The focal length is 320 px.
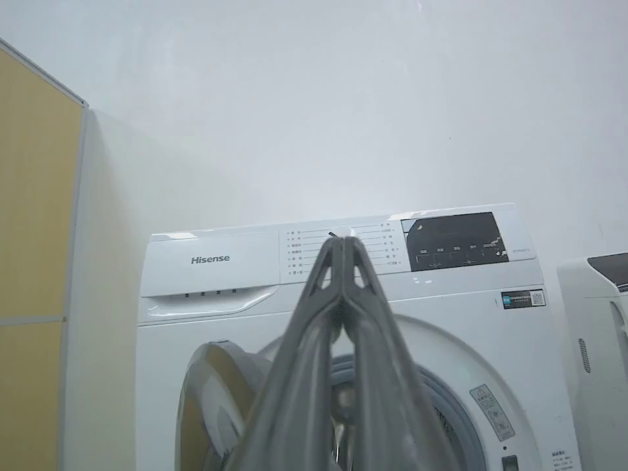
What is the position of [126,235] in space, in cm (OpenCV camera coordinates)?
(-57.6, -0.2, 104.0)

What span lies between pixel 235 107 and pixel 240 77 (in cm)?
11.1

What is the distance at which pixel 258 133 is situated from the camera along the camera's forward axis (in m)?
1.042

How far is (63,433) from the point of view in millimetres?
957

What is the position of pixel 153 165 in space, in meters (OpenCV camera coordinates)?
(-0.512, -0.223, 1.064)

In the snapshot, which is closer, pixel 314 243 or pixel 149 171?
pixel 314 243

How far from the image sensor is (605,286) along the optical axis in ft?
2.010

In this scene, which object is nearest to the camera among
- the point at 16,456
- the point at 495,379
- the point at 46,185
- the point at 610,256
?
the point at 495,379

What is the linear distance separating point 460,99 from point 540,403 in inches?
35.74

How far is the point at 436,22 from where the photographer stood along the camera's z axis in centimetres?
103.1

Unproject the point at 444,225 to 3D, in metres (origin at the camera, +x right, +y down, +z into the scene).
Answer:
(0.206, -0.016, 0.489)

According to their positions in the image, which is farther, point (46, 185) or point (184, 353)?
point (46, 185)

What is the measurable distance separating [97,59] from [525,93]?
4.855 ft

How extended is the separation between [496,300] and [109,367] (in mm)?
1050

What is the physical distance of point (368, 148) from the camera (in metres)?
0.993

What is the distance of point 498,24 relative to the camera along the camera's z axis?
3.306 feet

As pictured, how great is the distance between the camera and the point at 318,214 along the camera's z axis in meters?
0.969

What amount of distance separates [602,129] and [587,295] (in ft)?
2.098

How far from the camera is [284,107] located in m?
1.045

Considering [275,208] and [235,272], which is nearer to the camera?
[235,272]

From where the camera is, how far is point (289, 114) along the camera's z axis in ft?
3.412

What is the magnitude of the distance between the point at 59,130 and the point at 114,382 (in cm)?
77.4

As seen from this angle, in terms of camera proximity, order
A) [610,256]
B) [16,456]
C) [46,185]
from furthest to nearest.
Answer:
[46,185], [16,456], [610,256]
